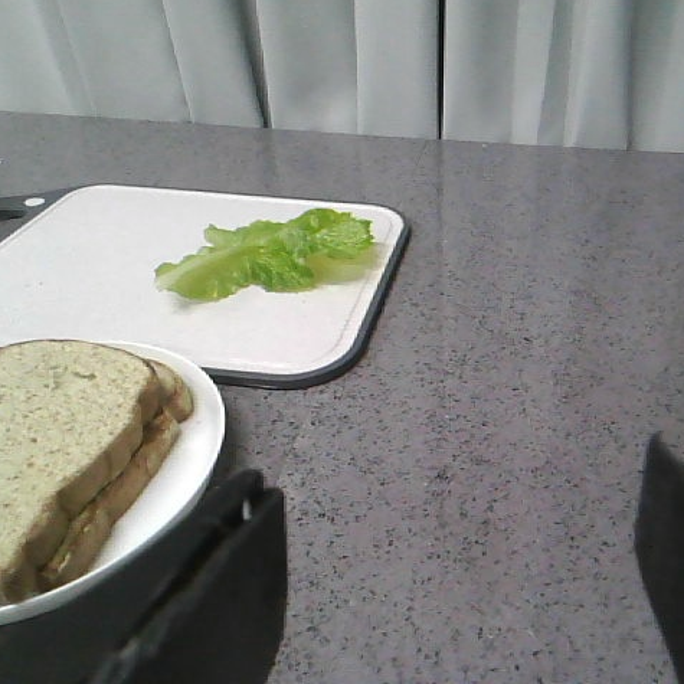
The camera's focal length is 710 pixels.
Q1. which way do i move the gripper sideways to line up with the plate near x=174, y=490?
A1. Left.

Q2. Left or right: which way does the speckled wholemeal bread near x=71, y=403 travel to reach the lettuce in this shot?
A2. Right.

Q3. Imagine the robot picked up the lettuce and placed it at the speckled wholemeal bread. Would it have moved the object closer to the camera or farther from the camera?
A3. Closer.

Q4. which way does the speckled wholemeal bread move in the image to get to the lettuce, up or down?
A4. Up.

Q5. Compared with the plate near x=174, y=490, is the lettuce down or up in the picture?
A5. Up.

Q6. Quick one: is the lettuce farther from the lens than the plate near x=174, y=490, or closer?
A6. Farther.

